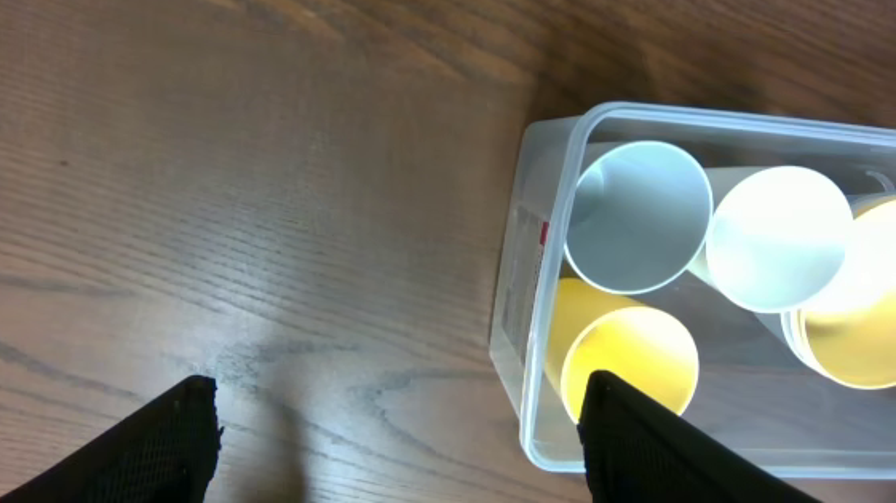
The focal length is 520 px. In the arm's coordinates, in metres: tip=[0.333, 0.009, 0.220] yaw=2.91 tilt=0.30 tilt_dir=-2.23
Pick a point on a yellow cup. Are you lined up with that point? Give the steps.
Yellow cup: pixel (617, 336)
Going straight down, the gripper lands at: (339, 202)
Error right in the picture: about 0.143 m
Error up in the picture: about -0.061 m
Picture right, in the arm's axes = (cos(yaw), sin(yaw)) = (cos(2.91), sin(2.91)) = (-0.973, 0.230)
Picture up, in the arm's axes = (-sin(yaw), cos(yaw)) = (-0.230, -0.973)
Move = error right * picture right + error up * picture up = 0.143 * (-0.973, 0.230) + (-0.061) * (-0.230, -0.973) = (-0.125, 0.092) m
Target = tip + move = (0.333, 0.009) + (-0.125, 0.092) = (0.208, 0.101) m
Length of the move = sqrt((-0.125)^2 + 0.092^2) = 0.155 m
Lined up (within 0.02 m)? 0.155 >= 0.02, so no
